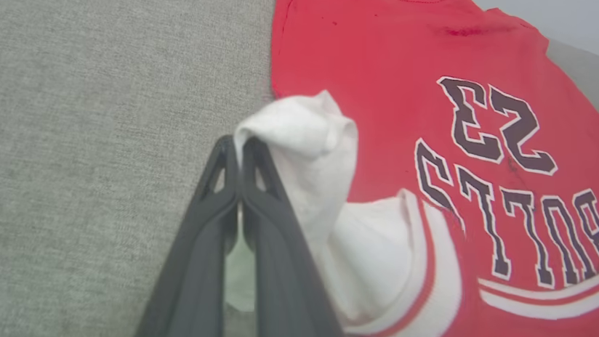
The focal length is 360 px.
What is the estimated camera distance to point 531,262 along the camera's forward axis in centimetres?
23.3

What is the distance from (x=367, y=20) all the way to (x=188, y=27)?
16.4cm

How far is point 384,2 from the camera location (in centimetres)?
34.3

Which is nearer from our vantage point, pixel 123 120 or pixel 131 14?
pixel 123 120

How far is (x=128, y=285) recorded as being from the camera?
14.8 centimetres

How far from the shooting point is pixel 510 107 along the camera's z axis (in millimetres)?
322

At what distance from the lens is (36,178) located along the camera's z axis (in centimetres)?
15.1

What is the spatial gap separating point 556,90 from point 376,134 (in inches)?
9.74

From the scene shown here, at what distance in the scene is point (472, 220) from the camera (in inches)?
9.10

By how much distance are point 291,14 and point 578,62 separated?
1.263ft

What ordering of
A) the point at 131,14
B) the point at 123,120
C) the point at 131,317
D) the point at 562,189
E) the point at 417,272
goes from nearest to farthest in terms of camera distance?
the point at 417,272 → the point at 131,317 → the point at 123,120 → the point at 131,14 → the point at 562,189

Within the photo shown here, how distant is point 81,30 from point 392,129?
0.213m

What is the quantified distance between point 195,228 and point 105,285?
0.104 metres

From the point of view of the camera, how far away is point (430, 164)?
0.797 feet

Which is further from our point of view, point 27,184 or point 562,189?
point 562,189

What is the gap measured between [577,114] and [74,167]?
0.422m

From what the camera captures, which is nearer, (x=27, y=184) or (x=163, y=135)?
(x=27, y=184)

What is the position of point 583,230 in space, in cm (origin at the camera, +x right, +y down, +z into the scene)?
(19.3, 4.1, 27.0)

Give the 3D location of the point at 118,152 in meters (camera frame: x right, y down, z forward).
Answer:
(-0.092, -0.007, 0.171)

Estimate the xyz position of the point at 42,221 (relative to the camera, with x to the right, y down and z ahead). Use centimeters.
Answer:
(-11.1, 2.4, 14.5)

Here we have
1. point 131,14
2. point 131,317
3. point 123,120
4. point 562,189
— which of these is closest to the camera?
point 131,317

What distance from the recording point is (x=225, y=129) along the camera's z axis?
0.202 m

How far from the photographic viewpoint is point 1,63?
169 mm
